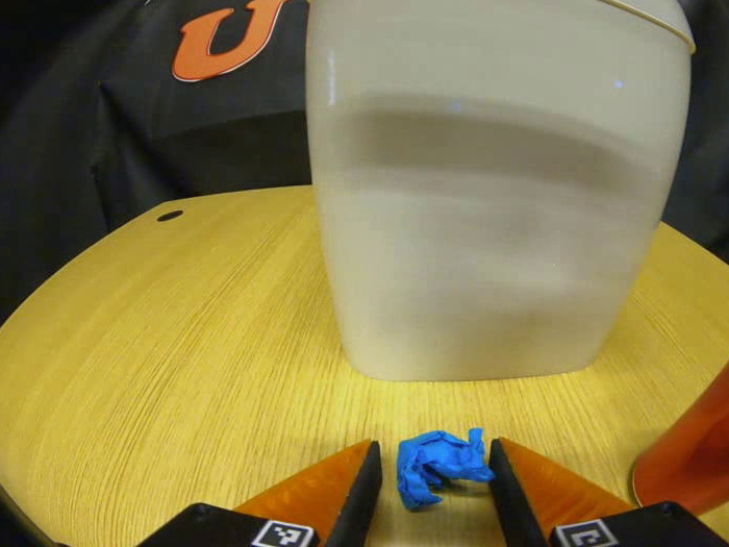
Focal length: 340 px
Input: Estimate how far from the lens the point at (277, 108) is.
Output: About 609mm from the camera.
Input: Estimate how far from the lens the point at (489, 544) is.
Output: About 86mm from the camera.
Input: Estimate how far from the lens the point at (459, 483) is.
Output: About 117mm from the camera.
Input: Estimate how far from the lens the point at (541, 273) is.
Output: About 129mm from the camera.
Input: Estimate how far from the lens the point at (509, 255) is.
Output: About 126mm from the camera.
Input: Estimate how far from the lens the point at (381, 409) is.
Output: About 163mm from the camera.
